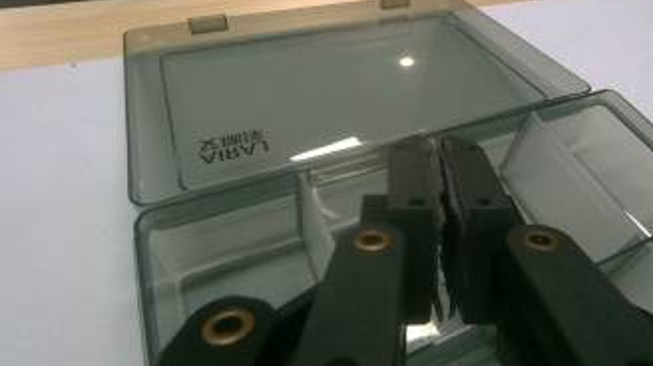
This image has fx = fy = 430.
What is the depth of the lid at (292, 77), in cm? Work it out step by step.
Physical size ≈ 21.1 cm
Edge pixels: (127, 121), (499, 24)
Size in pixels = √((499 − 127)² + (121 − 24)²) = 384 px
Depth = focal length × physical size / size in pixels = 430 × 21.1 / 384 = 23.6 cm
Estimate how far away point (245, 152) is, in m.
0.185
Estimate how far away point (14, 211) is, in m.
0.161
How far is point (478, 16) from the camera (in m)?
0.281
